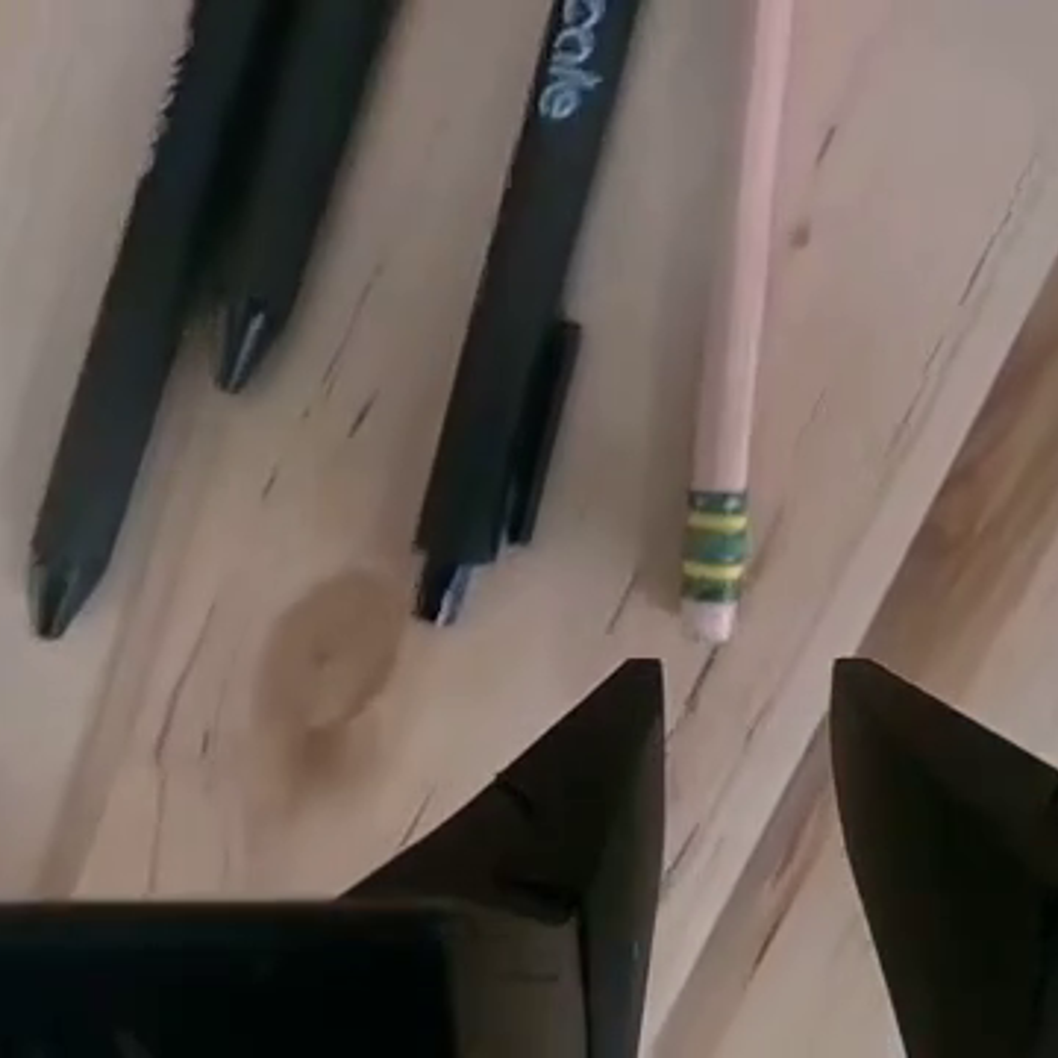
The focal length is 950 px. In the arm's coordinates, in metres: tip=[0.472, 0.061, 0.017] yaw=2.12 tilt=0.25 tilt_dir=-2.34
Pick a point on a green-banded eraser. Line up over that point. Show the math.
Green-banded eraser: at (715, 551)
Where the gripper would land: (752, 641)
Offset right in the image ≈ -0.006 m
Offset up in the image ≈ 0.014 m
Image right, in the arm's axes = (cos(yaw), sin(yaw)) = (cos(2.12), sin(2.12)) = (-0.522, 0.853)
Image up, in the arm's axes = (-sin(yaw), cos(yaw)) = (-0.853, -0.522)
Move = offset right × image right + offset up × image up = -0.006 × (-0.522, 0.853) + 0.014 × (-0.853, -0.522) = (-0.009, -0.012) m
Goal = tip + move = (0.472, 0.061) + (-0.009, -0.012) = (0.463, 0.049) m
Distance to move = √((-0.009)² + (-0.012)²) = 0.015 m
Lined up to begin with (within 0.02 m)? 0.015 < 0.02, so yes
